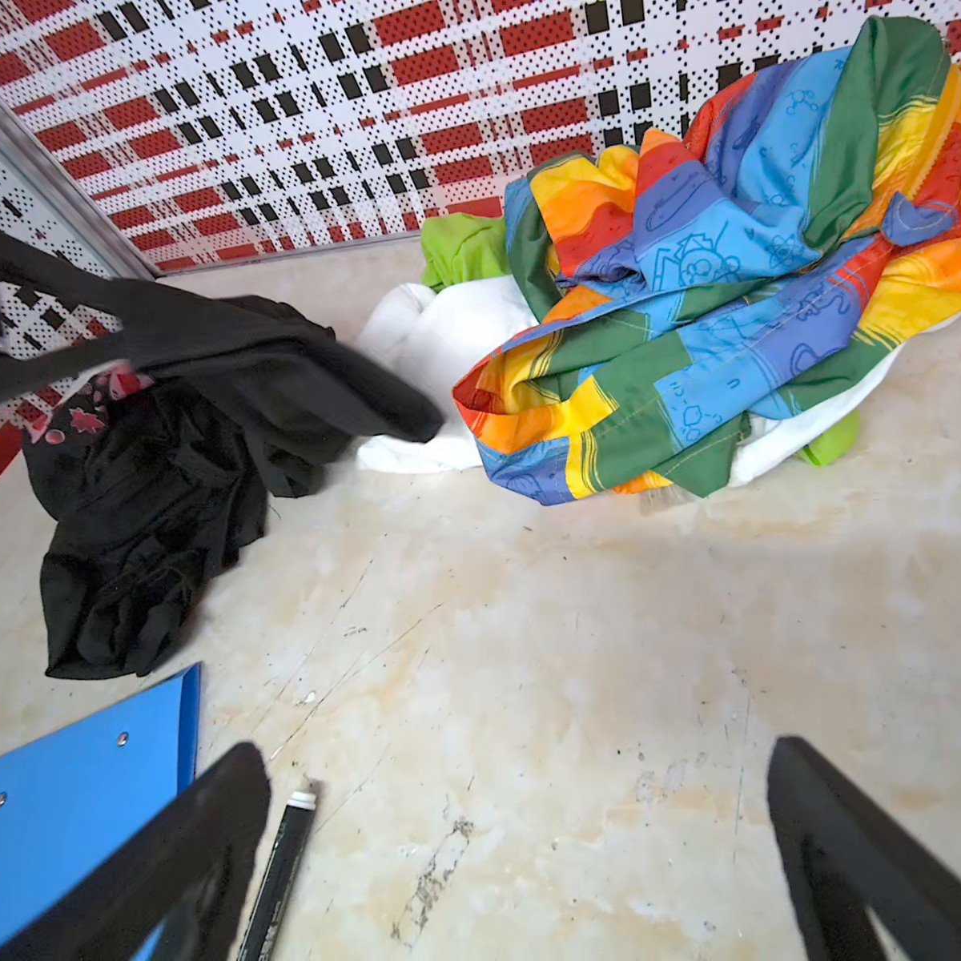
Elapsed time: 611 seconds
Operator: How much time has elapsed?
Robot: 611 seconds
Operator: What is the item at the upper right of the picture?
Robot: It is a crumpled, multicoloured piece of fabric with a patchwork look.
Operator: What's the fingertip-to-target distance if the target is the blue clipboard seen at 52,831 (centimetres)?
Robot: Approx. 39.5 cm.
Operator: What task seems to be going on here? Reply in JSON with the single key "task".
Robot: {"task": "handling or sorting crumpled clothes or cloths"}
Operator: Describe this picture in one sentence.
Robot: A gripper's dark jaws reach over a worn, pale surface with several crumpled pieces of clothing or cloth, a flat blue item and a dark pen-like object on it.
